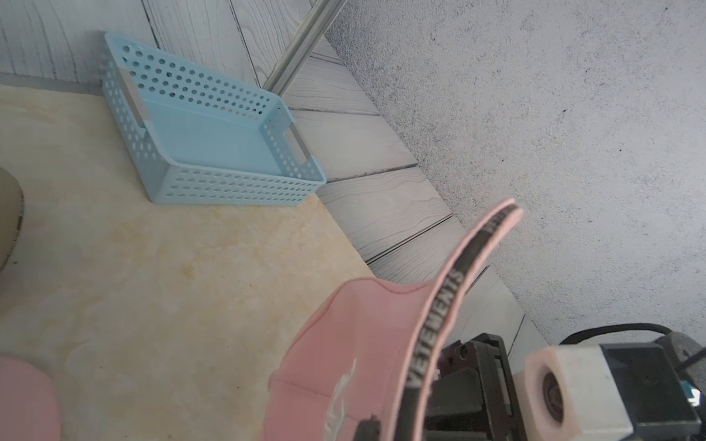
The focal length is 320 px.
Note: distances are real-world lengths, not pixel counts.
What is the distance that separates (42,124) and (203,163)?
0.175 meters

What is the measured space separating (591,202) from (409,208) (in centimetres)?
33.4

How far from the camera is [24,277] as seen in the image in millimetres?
313

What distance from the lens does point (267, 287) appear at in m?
0.488

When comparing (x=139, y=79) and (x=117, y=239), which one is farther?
(x=139, y=79)

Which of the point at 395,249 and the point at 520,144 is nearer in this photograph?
the point at 520,144

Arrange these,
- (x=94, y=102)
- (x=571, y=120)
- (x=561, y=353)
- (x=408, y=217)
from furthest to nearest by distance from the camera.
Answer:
(x=408, y=217) → (x=571, y=120) → (x=94, y=102) → (x=561, y=353)

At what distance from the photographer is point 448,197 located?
657mm

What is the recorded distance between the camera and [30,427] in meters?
0.255

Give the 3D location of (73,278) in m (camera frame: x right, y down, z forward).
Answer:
(-0.275, 0.055, 0.337)

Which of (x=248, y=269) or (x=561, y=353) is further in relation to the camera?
(x=248, y=269)

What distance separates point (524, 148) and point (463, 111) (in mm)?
131

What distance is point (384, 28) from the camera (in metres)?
0.649

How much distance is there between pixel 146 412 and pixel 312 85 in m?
0.611

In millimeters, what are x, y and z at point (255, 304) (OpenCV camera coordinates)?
(-136, 113, 458)

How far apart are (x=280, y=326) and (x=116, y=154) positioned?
30.2 centimetres

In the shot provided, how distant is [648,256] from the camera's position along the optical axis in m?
0.519

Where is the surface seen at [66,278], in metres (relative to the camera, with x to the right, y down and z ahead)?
(-0.279, 0.055, 0.333)

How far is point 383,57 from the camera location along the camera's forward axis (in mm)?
661

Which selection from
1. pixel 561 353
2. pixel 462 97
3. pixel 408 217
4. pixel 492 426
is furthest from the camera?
pixel 408 217

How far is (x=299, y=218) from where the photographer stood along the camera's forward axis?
637 mm

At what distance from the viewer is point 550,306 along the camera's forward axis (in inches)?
24.04

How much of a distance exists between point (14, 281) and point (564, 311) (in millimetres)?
796
